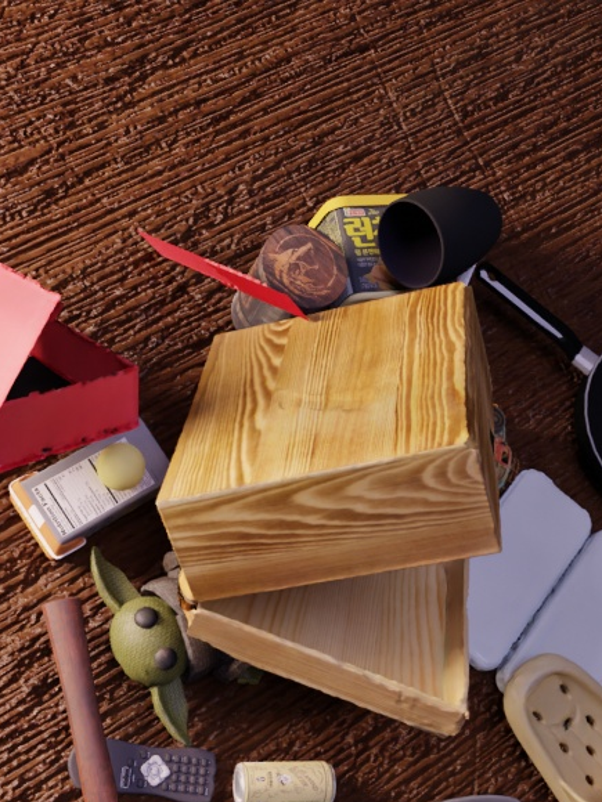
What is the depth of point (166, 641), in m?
1.024
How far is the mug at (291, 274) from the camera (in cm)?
116.7
